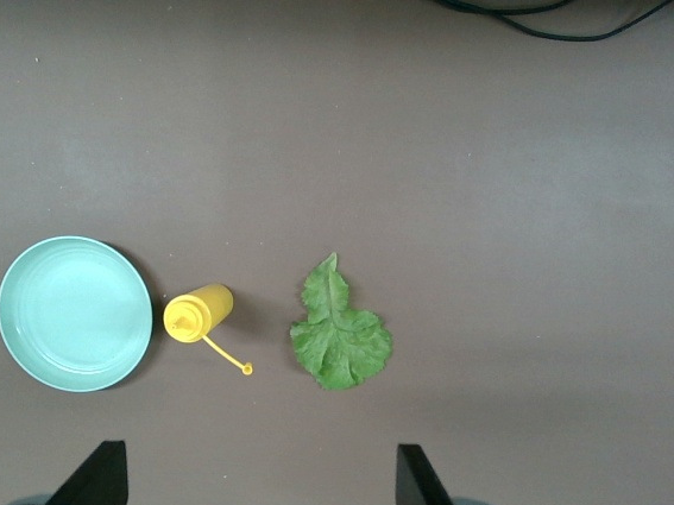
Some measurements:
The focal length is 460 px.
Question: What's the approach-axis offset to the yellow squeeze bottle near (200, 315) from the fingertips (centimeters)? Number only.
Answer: 28

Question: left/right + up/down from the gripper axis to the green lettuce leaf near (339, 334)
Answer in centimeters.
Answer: right 7 and down 5

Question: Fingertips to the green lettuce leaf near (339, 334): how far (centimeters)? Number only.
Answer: 42

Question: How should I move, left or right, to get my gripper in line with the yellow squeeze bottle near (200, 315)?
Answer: left

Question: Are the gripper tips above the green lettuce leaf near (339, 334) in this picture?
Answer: no

